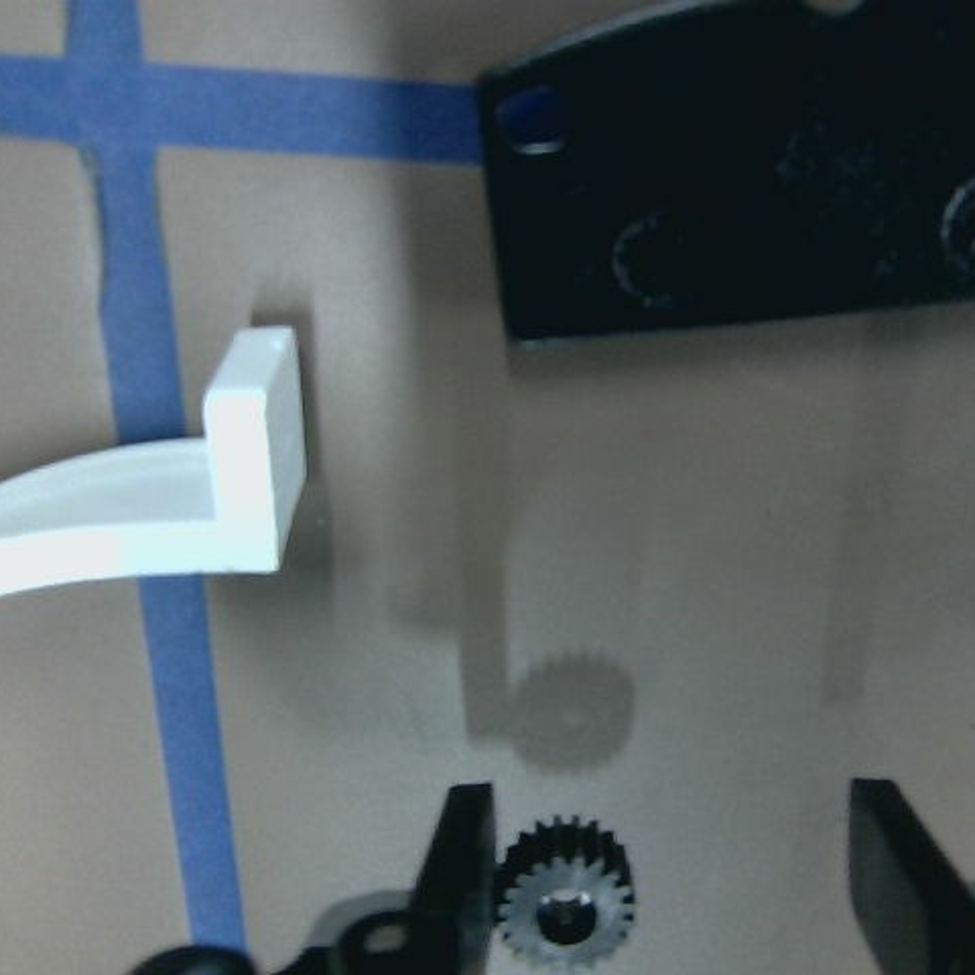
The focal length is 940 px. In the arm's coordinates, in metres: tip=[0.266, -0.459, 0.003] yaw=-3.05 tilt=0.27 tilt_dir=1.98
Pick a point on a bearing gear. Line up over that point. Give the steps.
Bearing gear: at (565, 911)
Going straight down, the gripper lands at: (658, 779)
Offset right in the image ≈ -0.019 m
Offset up in the image ≈ -0.005 m
Image right, in the arm's axes = (cos(yaw), sin(yaw)) = (cos(-3.05), sin(-3.05)) = (-0.996, -0.091)
Image up, in the arm's axes = (-sin(yaw), cos(yaw)) = (0.091, -0.996)
Move = offset right · image right + offset up · image up = -0.019 · (-0.996, -0.091) + (-0.005) · (0.091, -0.996) = (0.018, 0.007) m
Target = tip + move = (0.266, -0.459) + (0.018, 0.007) = (0.284, -0.452) m
Length of the move = √(0.018² + 0.007²) = 0.019 m
Already lined up (within 0.02 m)? 0.019 < 0.02, so yes
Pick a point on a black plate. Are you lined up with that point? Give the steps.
Black plate: at (817, 173)
Going straight down, the gripper lands at: (658, 779)
Offset right in the image ≈ 0.018 m
Offset up in the image ≈ 0.106 m
Image right, in the arm's axes = (cos(yaw), sin(yaw)) = (cos(-3.05), sin(-3.05)) = (-0.996, -0.091)
Image up, in the arm's axes = (-sin(yaw), cos(yaw)) = (0.091, -0.996)
Move = offset right · image right + offset up · image up = 0.018 · (-0.996, -0.091) + 0.106 · (0.091, -0.996) = (-0.008, -0.107) m
Target = tip + move = (0.266, -0.459) + (-0.008, -0.107) = (0.258, -0.566) m
Length of the move = √((-0.008)² + (-0.107)²) = 0.107 m
Lined up (within 0.02 m)? 0.107 ≥ 0.02, so no
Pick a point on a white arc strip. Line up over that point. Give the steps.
White arc strip: at (143, 500)
Going straight down, the gripper lands at: (658, 779)
Offset right in the image ≈ -0.072 m
Offset up in the image ≈ 0.068 m
Image right, in the arm's axes = (cos(yaw), sin(yaw)) = (cos(-3.05), sin(-3.05)) = (-0.996, -0.091)
Image up, in the arm's axes = (-sin(yaw), cos(yaw)) = (0.091, -0.996)
Move = offset right · image right + offset up · image up = -0.072 · (-0.996, -0.091) + 0.068 · (0.091, -0.996) = (0.078, -0.061) m
Target = tip + move = (0.266, -0.459) + (0.078, -0.061) = (0.344, -0.520) m
Length of the move = √(0.078² + (-0.061)²) = 0.099 m
Already lined up (within 0.02 m)? 0.099 ≥ 0.02, so no
